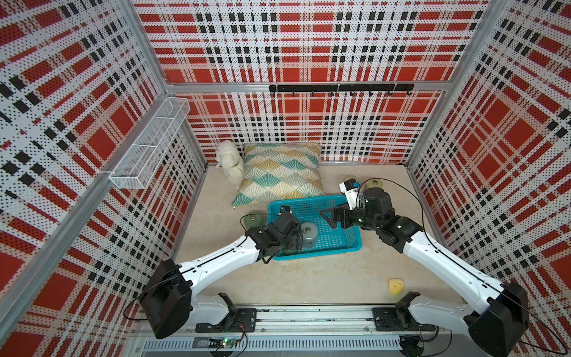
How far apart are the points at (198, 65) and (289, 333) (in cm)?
104.7
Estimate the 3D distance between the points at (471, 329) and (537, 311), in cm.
37.6
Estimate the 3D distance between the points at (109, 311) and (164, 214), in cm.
37.0
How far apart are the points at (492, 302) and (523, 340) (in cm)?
47.7
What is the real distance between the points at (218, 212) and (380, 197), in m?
0.764
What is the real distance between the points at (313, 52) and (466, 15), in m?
0.532
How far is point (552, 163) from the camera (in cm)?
57.3
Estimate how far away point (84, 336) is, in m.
0.578
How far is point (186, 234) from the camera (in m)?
0.971
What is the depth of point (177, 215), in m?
1.021
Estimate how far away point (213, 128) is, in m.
1.108
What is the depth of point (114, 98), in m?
0.676
